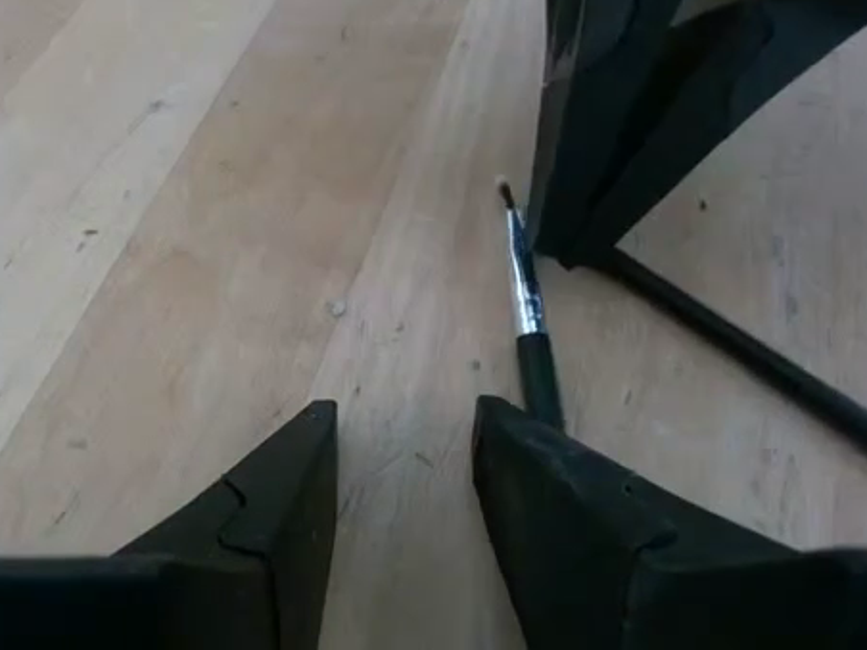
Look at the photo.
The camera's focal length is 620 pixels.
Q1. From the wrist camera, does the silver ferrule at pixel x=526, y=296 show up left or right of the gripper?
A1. right

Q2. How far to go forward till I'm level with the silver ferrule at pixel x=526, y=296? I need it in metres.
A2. 0.022

